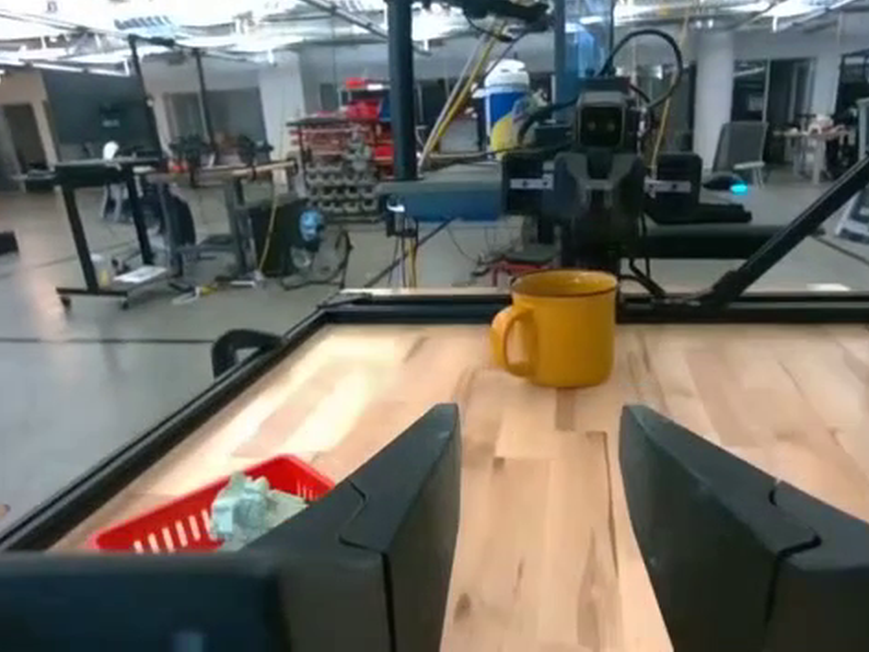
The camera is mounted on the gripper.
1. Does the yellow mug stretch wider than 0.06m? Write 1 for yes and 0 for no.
1
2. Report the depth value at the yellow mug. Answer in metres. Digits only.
0.568
